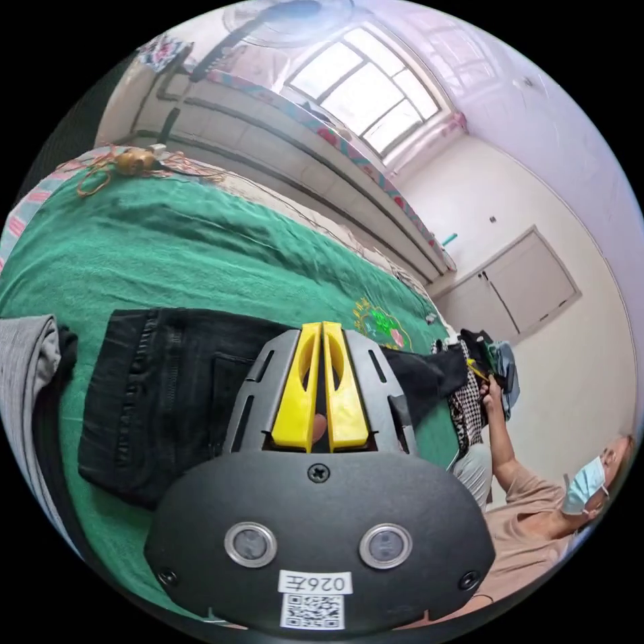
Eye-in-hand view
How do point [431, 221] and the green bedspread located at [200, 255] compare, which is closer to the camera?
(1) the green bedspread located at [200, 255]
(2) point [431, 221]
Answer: 1
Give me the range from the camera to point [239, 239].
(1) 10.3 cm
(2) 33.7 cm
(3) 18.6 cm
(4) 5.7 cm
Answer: 2
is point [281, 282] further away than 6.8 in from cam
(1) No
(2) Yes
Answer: 2
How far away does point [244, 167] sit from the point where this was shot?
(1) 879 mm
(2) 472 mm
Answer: 1
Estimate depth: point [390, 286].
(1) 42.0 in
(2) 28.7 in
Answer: 2
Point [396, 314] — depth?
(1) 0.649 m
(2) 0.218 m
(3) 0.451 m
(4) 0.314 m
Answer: 1
